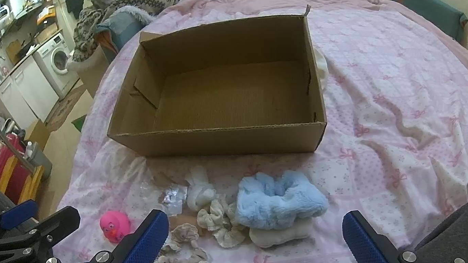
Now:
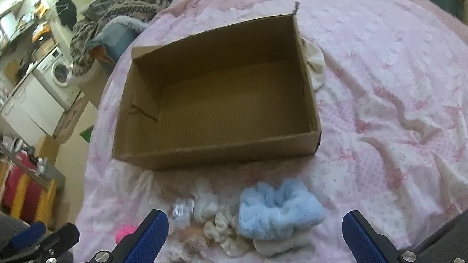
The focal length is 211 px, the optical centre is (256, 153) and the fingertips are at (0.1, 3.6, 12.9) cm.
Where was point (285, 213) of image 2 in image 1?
[288, 199]
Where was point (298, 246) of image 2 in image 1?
[298, 238]
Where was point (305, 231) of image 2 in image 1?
[306, 221]
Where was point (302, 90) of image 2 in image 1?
[306, 88]
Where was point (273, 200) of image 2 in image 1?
[273, 189]
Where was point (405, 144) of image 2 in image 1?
[403, 148]
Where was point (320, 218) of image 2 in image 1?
[323, 209]
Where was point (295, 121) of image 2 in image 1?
[297, 118]
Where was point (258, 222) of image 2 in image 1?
[258, 209]
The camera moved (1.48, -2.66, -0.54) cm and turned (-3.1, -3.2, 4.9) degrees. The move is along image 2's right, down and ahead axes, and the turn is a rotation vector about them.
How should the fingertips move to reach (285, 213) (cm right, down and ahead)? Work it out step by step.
In image 1: (288, 199)
Lens distortion: small
Without the rotation = (288, 199) rotated by (3.1, 3.2, -4.9) degrees = (303, 184)
Parallax in y = 184 − 213 = -29 px
Pixels from centre = 184 − 153 = 31 px
Depth = (focal length × move down − pixels from centre × move ahead) / parallax = (211 × (-2.66) − 31 × (-0.54)) / (-29) = (-561.26 − (-16.74)) / (-29) = -544.52 / (-29) = 18.8 cm
Right of the camera ≈ 2.6 cm
Down from the camera ≈ 5.6 cm
Offset = (right, down, depth) − fingertips = (2.6, 5.6, 18.8) − (0.1, 3.6, 12.9) = (2.5, 2.0, 5.9) cm
Between the fingers? no
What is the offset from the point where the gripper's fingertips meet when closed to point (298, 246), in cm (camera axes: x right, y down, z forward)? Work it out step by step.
In image 1: (298, 238)
Lens distortion: too large to triangulate
Depth ≈ 20.5 cm
Right of the camera ≈ 4.4 cm
Down from the camera ≈ 9.9 cm
Offset = (right, down, depth) − fingertips = (4.4, 9.9, 20.5) − (0.1, 3.6, 12.9) = (4.3, 6.3, 7.6) cm
Between the fingers? no
